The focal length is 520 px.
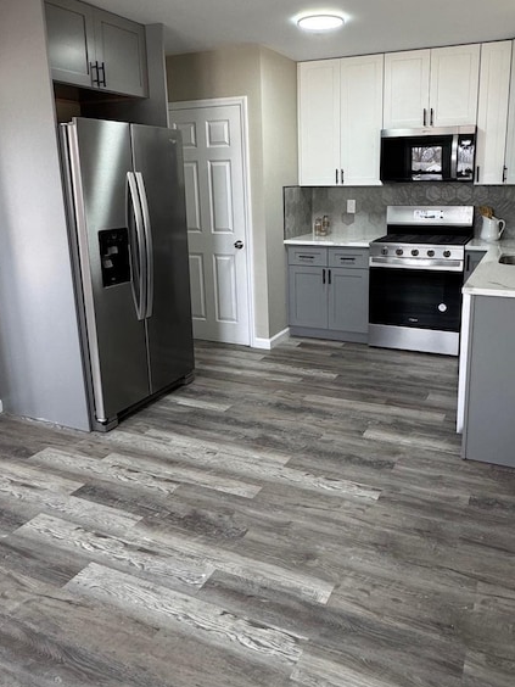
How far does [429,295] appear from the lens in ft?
13.4

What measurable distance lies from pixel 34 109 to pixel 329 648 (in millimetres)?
2828

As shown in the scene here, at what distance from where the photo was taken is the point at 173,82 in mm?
4339

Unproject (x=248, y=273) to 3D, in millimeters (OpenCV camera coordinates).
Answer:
(-64, -612, 4459)

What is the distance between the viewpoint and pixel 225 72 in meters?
4.05

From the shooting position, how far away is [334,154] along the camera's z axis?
14.7 feet

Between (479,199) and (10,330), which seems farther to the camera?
(479,199)

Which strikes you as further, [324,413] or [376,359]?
[376,359]

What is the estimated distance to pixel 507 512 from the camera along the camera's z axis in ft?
7.54

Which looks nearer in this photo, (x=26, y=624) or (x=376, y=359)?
(x=26, y=624)

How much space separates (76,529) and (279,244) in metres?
2.86

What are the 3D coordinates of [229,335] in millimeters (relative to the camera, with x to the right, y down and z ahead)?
(-240, -87, 4752)

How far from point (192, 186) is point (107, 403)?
2.17m

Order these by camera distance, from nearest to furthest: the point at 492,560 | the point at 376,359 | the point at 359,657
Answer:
the point at 359,657, the point at 492,560, the point at 376,359

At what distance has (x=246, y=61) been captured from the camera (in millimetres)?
3933

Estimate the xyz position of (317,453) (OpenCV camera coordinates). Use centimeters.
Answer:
(33, 59, 288)

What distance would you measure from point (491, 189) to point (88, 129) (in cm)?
325

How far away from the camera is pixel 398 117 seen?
4110 millimetres

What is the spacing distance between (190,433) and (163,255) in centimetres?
115

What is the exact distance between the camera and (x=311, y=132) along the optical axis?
14.8 feet

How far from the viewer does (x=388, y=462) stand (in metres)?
2.76

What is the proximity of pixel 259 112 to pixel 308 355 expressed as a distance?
6.56 feet

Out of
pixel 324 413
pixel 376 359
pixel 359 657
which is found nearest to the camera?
pixel 359 657
